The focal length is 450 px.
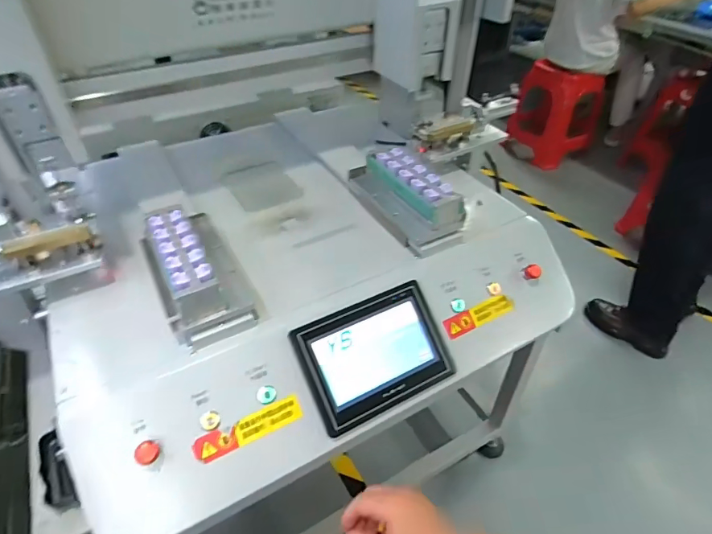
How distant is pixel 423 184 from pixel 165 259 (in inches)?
14.91

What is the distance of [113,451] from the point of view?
0.487m

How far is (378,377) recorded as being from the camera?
2.631 ft

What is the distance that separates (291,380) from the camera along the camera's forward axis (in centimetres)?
56.0

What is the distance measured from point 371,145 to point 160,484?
27.03 inches

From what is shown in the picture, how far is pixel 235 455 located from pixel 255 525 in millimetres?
644

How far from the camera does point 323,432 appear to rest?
1.819 feet

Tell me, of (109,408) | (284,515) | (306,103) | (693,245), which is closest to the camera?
(109,408)

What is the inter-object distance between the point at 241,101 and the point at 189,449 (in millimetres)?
840

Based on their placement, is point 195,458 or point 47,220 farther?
point 47,220

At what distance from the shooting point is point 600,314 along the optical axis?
5.320ft

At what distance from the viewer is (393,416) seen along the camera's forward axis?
600mm

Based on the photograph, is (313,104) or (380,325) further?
(313,104)

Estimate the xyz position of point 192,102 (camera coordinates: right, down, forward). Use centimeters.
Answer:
(-37.6, -37.9, 103.2)

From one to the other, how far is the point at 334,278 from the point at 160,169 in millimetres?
424

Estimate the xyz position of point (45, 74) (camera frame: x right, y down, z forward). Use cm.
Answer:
(-33.3, -20.7, 48.1)

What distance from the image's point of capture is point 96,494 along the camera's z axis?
469 millimetres

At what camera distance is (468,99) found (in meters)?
0.795

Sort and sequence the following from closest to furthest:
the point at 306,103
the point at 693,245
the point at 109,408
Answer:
the point at 109,408 → the point at 306,103 → the point at 693,245

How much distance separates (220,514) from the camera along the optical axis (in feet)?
1.672

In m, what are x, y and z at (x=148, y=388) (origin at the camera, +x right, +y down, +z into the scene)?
(-0.240, 0.141, 0.519)

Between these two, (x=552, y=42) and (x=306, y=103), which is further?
(x=552, y=42)

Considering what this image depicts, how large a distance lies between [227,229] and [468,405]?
2.668 ft
